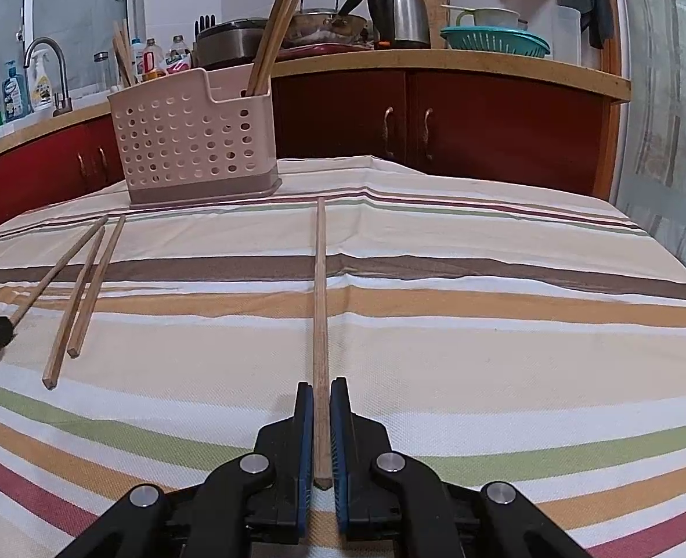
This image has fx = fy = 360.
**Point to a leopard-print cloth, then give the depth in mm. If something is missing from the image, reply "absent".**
absent

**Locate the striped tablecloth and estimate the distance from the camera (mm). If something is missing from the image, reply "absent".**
x=492, y=333, 161 mm

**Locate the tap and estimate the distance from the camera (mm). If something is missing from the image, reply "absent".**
x=65, y=82, 879 mm

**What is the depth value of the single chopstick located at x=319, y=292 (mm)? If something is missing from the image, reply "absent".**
The depth is 189 mm.

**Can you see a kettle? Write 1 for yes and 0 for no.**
1

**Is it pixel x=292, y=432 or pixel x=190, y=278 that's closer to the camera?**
Pixel x=292, y=432 sits closer.

